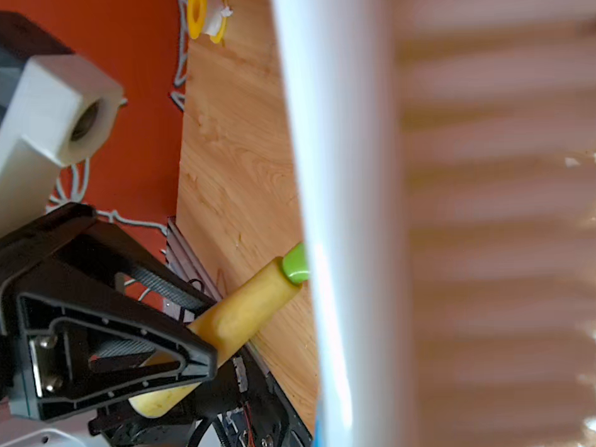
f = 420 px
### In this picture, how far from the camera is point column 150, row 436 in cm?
Around 39.9 centimetres

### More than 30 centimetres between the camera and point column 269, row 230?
Yes

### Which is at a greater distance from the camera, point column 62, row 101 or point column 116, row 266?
Point column 116, row 266

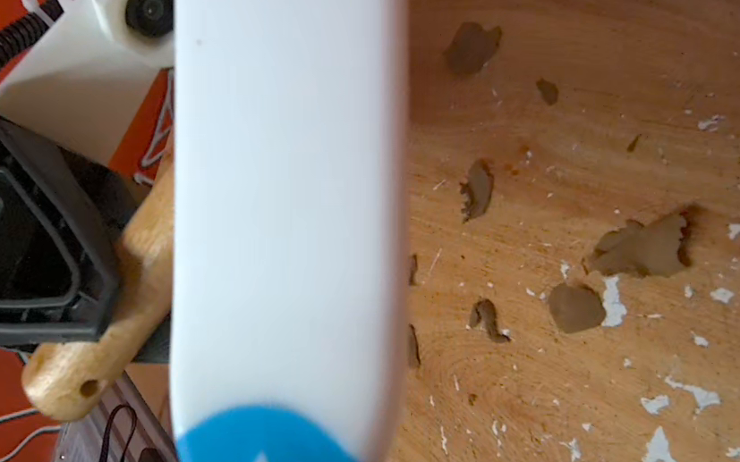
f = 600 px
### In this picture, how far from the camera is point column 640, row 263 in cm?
Around 26.4 centimetres

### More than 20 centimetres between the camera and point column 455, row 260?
Yes

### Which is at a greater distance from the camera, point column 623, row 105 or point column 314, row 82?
Point column 623, row 105

